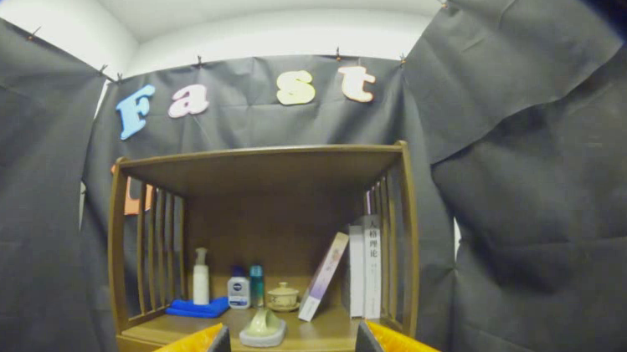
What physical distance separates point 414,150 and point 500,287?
29.72 inches

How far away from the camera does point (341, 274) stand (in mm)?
695

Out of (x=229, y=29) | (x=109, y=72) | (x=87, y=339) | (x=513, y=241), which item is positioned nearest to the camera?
(x=513, y=241)

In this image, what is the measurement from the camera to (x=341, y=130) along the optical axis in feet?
3.91

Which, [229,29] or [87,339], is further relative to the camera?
[229,29]

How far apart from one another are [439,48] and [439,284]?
1.20 meters

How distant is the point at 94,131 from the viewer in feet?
3.76

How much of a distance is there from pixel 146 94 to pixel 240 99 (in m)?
0.61

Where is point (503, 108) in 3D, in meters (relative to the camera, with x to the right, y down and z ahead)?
(0.626, -0.293, 0.696)

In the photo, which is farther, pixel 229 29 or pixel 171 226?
pixel 229 29

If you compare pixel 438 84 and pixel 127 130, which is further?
pixel 127 130

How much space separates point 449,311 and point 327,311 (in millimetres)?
668

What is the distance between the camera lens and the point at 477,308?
726 millimetres

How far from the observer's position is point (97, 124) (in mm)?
1162

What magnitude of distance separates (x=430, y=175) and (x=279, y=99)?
0.80 meters

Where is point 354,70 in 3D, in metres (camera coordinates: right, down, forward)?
(0.219, -0.644, 1.304)

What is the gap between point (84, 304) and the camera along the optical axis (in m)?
0.82

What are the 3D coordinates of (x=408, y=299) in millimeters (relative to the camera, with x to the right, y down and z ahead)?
(160, 222, 373)

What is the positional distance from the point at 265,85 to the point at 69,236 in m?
1.32

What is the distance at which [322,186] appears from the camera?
0.70m

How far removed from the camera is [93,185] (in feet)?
3.50

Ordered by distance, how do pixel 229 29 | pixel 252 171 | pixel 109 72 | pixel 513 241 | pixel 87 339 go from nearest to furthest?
pixel 252 171 → pixel 513 241 → pixel 87 339 → pixel 109 72 → pixel 229 29

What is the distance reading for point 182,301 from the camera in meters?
0.55
